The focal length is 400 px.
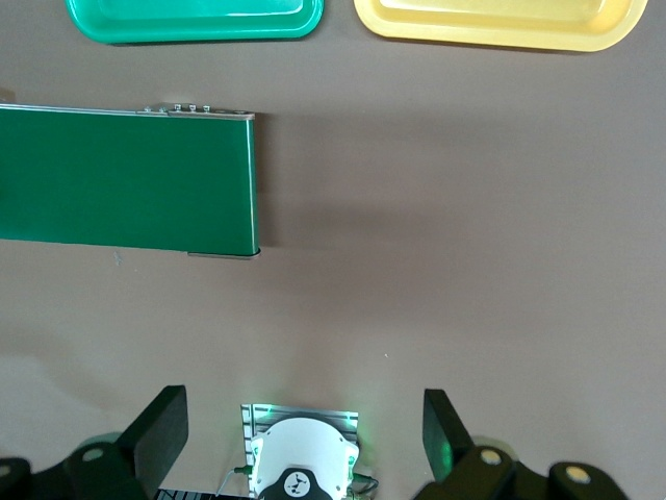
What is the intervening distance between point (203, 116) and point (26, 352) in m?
0.550

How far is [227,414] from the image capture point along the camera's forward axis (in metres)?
0.694

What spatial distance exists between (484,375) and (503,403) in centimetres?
7.2

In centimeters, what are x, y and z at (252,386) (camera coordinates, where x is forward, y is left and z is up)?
(65.8, 13.6, -22.1)

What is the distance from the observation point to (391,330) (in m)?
0.586

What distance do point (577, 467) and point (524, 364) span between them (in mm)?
562

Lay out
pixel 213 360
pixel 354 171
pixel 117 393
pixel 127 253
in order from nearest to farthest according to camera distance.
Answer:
pixel 354 171 < pixel 127 253 < pixel 213 360 < pixel 117 393

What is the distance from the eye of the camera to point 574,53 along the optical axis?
405 mm

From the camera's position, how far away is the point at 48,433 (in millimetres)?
752

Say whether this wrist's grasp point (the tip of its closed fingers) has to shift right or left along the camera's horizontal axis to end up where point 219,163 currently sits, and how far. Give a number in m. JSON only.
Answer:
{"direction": "left", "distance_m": 0.109}

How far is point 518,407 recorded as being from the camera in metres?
0.643

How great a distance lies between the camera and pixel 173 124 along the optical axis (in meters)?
0.396

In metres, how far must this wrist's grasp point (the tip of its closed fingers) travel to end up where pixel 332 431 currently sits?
0.559

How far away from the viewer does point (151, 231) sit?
0.450m

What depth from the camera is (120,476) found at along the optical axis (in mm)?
97

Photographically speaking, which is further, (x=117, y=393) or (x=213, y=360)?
(x=117, y=393)

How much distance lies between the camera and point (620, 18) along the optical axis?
1.221 feet

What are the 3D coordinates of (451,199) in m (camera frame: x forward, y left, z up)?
(0.487, -0.140, 0.063)

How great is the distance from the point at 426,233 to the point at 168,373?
1.547ft

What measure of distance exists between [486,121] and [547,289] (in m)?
0.245

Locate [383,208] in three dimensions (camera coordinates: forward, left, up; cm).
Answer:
(49.8, -5.9, 5.3)

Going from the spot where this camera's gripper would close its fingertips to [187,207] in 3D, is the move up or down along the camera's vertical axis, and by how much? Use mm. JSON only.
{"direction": "up", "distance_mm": 108}

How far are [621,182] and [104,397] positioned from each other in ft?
2.754

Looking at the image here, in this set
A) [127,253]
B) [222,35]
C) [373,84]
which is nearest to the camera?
[222,35]

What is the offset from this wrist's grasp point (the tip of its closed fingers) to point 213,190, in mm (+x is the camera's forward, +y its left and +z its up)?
(263, 118, 125)

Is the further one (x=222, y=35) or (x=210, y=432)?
(x=210, y=432)

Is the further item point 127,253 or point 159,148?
point 127,253
